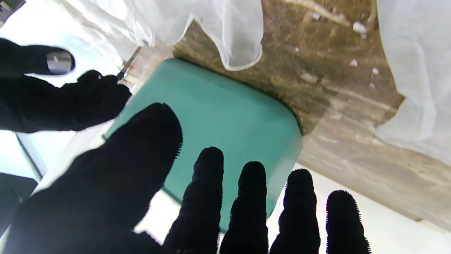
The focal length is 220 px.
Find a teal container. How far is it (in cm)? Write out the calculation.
Pixel: (234, 120)
Opposite edges: (172, 197), (244, 85)
Size in the image = √((244 - 172)² + (197 - 85)²) = 133 px
Actual size ≈ 14.3 cm
Distance = focal length × actual size / size in the image = 220 × 14.3 / 133 = 23.7 cm
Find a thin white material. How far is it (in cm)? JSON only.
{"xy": [432, 21], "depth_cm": 8.5}
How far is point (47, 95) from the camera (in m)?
0.192
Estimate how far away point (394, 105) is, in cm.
14.5
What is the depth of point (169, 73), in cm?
30.3
